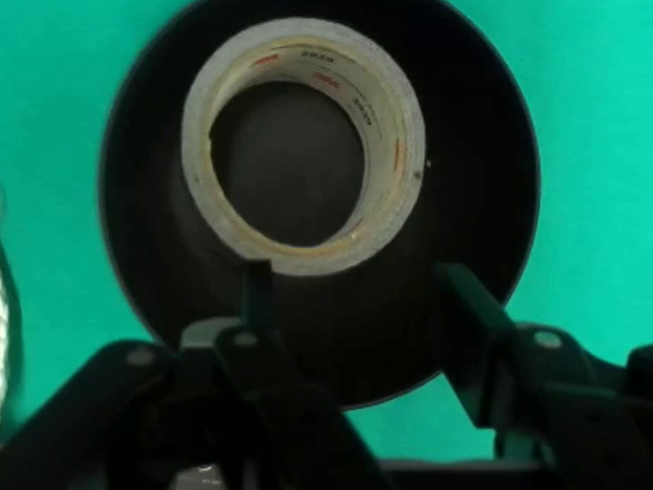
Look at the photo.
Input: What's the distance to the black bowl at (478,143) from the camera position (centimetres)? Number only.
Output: 32.7
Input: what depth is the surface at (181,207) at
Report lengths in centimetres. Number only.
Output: 29.1
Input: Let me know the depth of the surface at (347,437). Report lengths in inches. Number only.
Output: 3.8
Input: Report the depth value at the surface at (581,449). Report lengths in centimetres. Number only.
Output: 9.7
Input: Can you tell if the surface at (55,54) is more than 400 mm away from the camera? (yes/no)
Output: No.
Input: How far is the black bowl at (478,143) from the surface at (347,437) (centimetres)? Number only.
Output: 25.1
